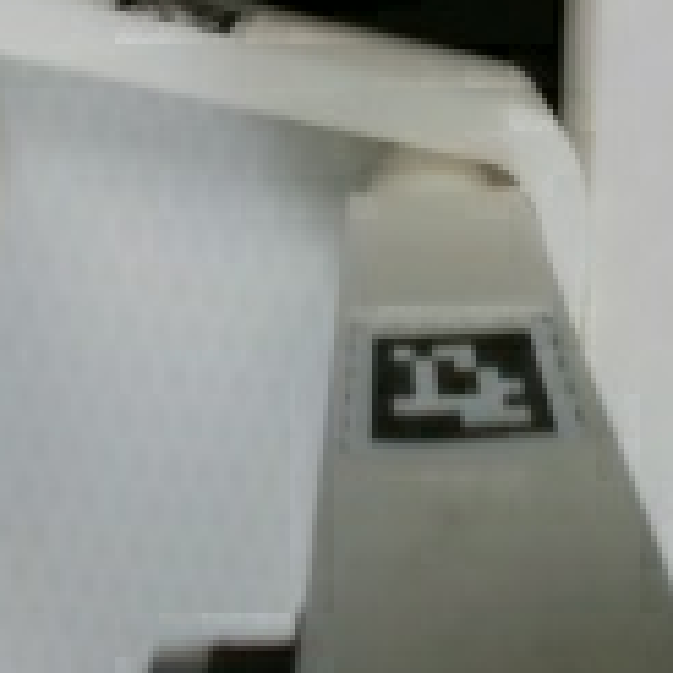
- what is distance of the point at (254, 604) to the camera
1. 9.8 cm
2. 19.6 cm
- 2.
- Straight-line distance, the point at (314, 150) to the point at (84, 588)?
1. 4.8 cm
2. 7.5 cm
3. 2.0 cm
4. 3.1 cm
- 2.
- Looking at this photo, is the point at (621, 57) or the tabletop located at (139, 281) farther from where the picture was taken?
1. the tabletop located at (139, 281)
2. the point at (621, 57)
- 1.
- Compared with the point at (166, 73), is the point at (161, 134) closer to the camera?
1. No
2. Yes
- 1.
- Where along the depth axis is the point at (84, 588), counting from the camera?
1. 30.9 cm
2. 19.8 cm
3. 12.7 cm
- 2.
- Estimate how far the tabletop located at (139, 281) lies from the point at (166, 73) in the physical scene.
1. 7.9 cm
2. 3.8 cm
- 2.
